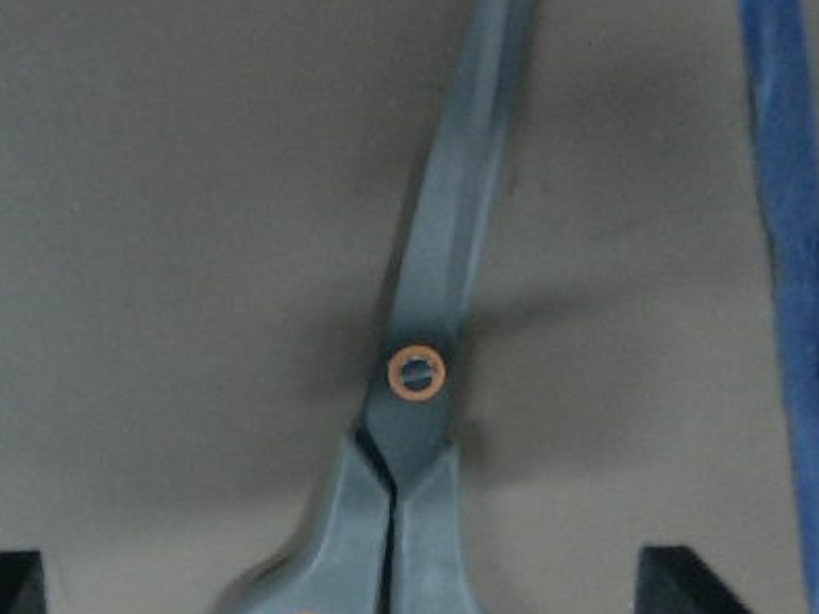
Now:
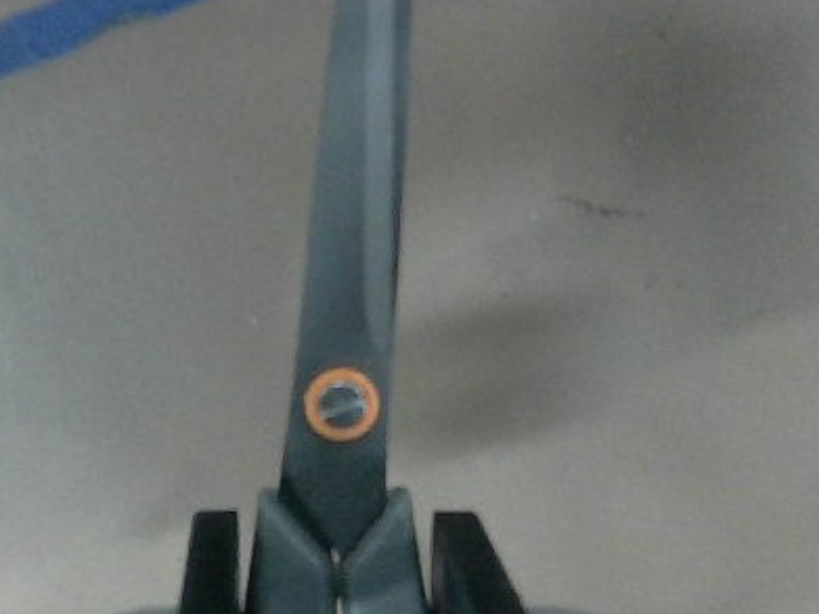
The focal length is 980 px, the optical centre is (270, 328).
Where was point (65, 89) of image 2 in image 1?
out of view
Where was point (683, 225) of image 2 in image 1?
[552, 124]
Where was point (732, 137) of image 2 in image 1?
[609, 26]
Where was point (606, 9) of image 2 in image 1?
out of view
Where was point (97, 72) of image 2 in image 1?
out of view
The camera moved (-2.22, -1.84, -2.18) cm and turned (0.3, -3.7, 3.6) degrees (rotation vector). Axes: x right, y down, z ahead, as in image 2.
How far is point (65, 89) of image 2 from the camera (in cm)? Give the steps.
In image 1: out of view, so can't triangulate
Depth by eye ≈ 19.5 cm
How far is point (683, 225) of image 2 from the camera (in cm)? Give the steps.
In image 1: (552, 124)
Lens distortion: small
With the camera's turn undone = (552, 124) rotated by (-0.3, 3.7, -3.6) degrees = (608, 106)
Shift in y = 106 - 225 = -119 px
Pixels from centre = 106 - 328 = -222 px
Depth = (focal length × move down - pixels from centre × move ahead) / shift = (980 × (-1.84) - (-222) × (-2.18)) / (-119) = (-1803.2 - 483.96) / (-119) = -2287.16 / (-119) = 19.2 cm
